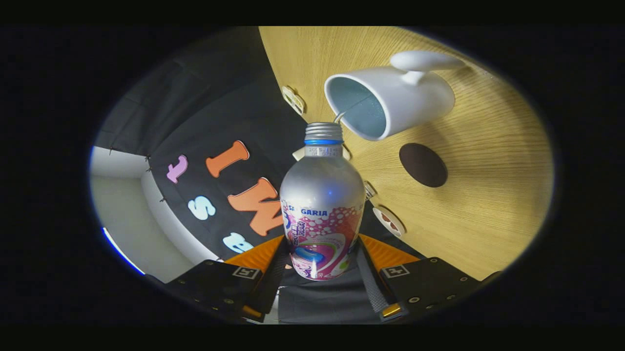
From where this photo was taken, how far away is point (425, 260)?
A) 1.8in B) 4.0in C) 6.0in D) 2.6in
D)
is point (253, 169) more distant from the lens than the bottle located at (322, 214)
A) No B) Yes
B)
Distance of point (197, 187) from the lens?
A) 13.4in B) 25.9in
B)
